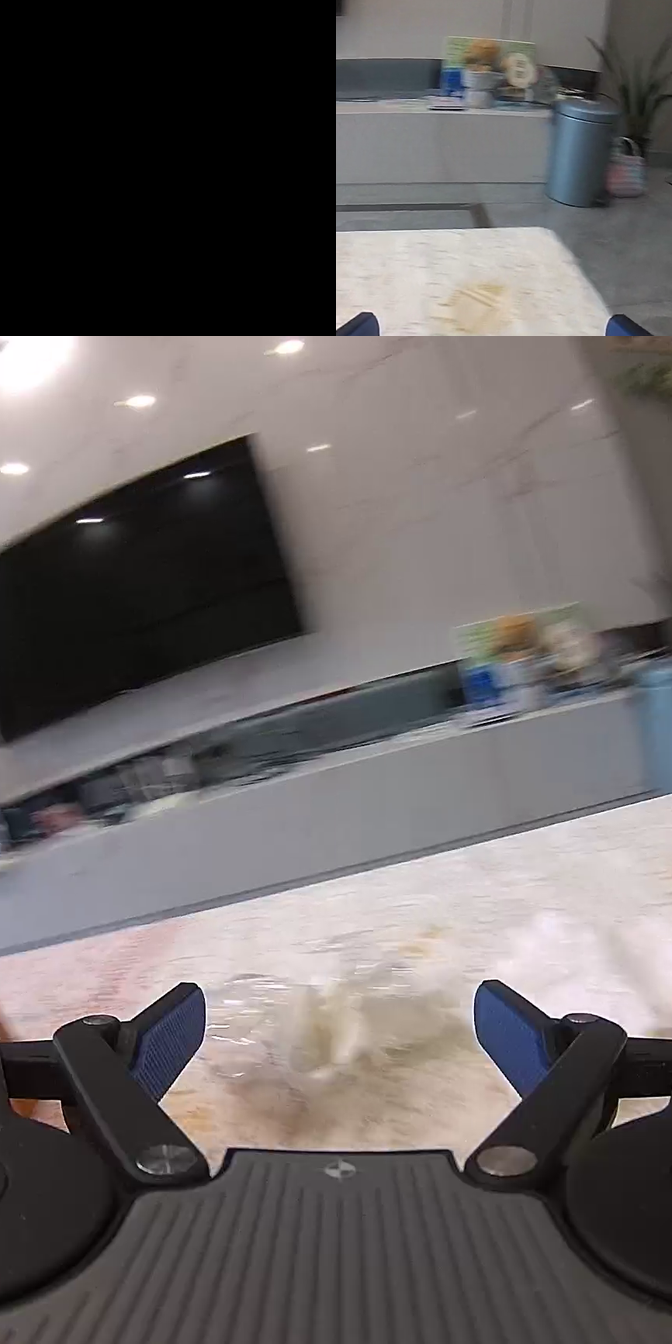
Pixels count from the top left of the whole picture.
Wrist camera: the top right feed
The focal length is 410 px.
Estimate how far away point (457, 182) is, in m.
1.644
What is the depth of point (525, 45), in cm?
165.4
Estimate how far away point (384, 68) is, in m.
1.607
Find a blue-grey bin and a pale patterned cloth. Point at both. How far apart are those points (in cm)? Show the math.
Blue-grey bin: at (583, 152), depth ≈ 146.8 cm
Pale patterned cloth: at (478, 284), depth ≈ 41.4 cm
Difference across the image ≈ 46.5 cm
Depth difference = 146.8 − 41.4 = 105.4 cm
Distance = √(difference across the image² + depth difference²) = √(46.5² + 105.4²) = 115.2 cm
